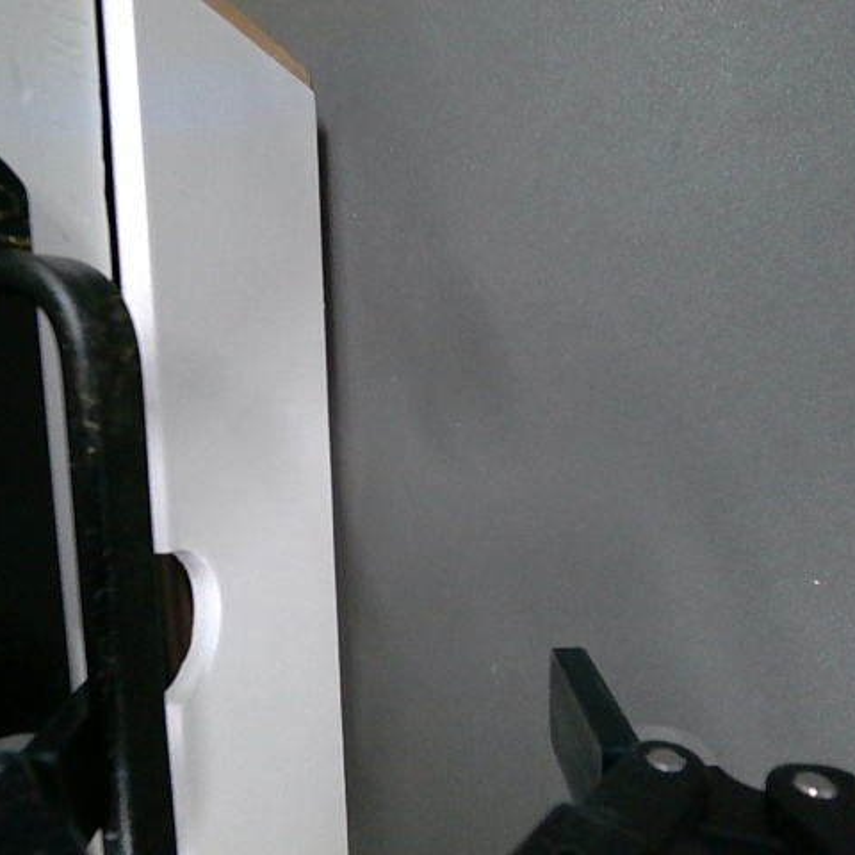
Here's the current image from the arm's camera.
Could you work out how far sideways the hand needs to shift to line up with the black bar handle at [105, 535]? [mm] Don't use digits.
Left: thirty-seven millimetres
Given the wrist camera frame, should the end effector be moved up or down to point directly at the black bar handle at [105, 535]?
Up
